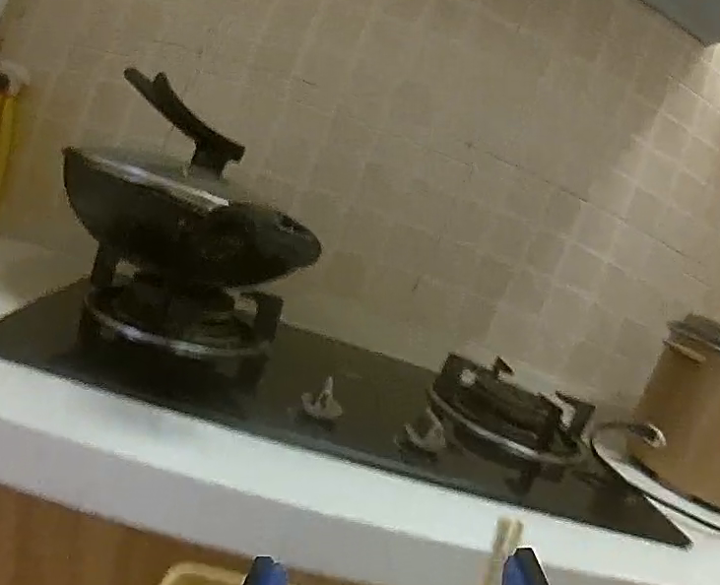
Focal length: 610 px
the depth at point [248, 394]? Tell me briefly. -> Roughly 52.5 centimetres.
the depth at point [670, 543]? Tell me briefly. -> Roughly 52.1 centimetres.
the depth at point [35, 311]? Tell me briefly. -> Roughly 54.2 centimetres.
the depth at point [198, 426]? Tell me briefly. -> Roughly 43.5 centimetres.
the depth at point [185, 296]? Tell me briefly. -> Roughly 62.0 centimetres.
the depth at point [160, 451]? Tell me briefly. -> Roughly 37.7 centimetres.
